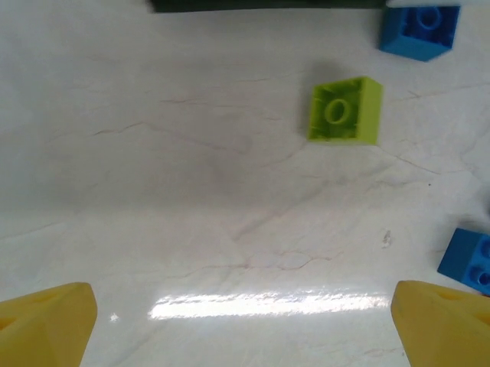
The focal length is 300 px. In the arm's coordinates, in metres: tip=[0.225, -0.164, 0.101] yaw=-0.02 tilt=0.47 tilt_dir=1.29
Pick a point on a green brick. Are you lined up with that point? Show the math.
Green brick: at (344, 111)
Where the gripper would land: (223, 243)
Offset right in the picture ~ 0.062 m
Offset up in the picture ~ 0.072 m
Picture right, in the arm's axes = (cos(yaw), sin(yaw)) = (cos(-0.02), sin(-0.02)) = (1.000, -0.020)
Picture up, in the arm's axes = (-sin(yaw), cos(yaw)) = (0.020, 1.000)
Move = offset right * picture right + offset up * picture up = 0.062 * (1.000, -0.020) + 0.072 * (0.020, 1.000) = (0.063, 0.071) m
Target = tip + move = (0.225, -0.164) + (0.063, 0.071) = (0.288, -0.093) m
Distance to move = sqrt(0.063**2 + 0.071**2) = 0.095 m
Lined up (within 0.02 m)? 0.095 >= 0.02, so no
